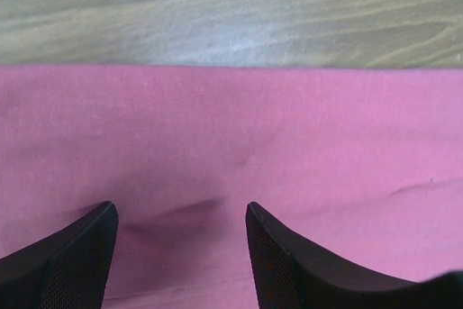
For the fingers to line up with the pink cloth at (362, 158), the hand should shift 0.097 m right.
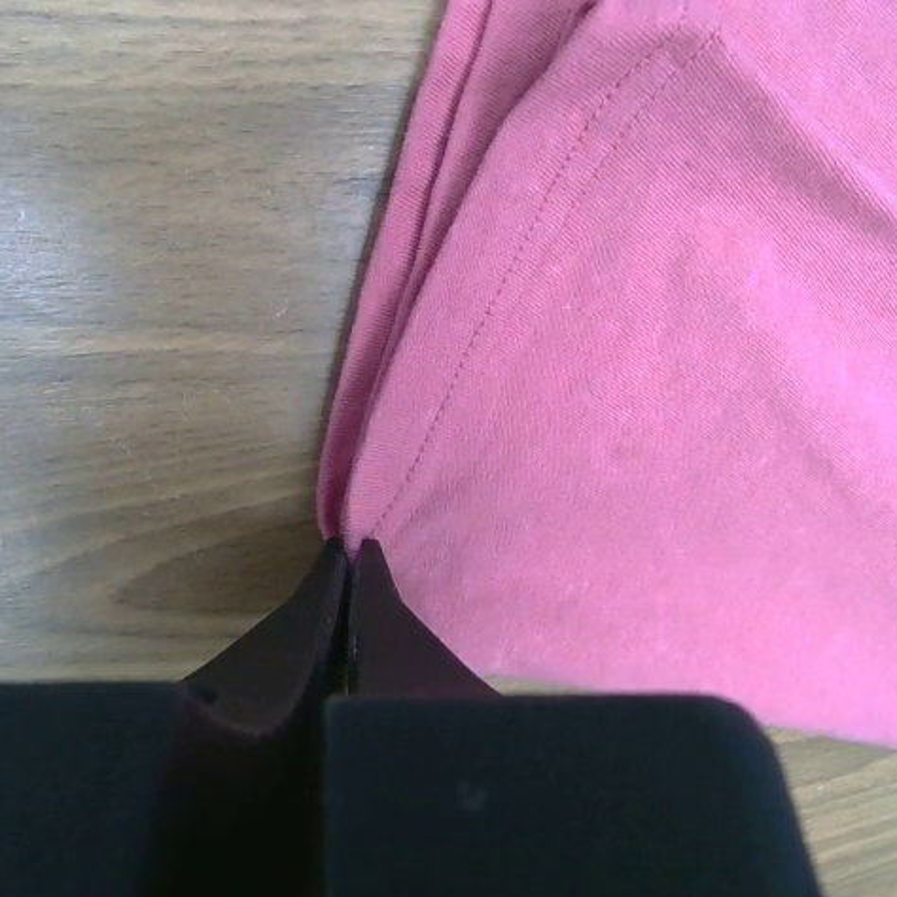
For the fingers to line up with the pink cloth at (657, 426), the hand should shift 0.067 m right.
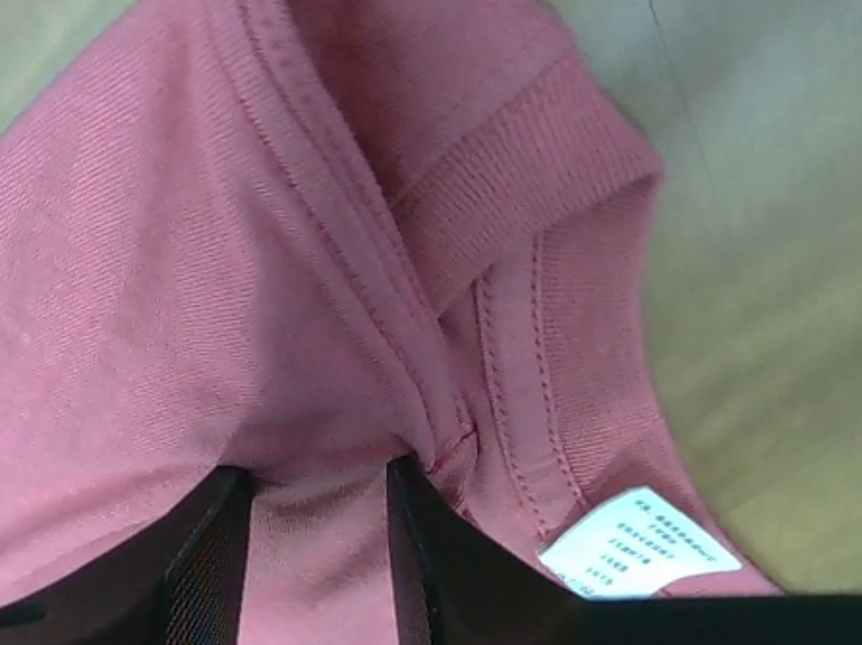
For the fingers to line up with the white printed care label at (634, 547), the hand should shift 0.061 m right.
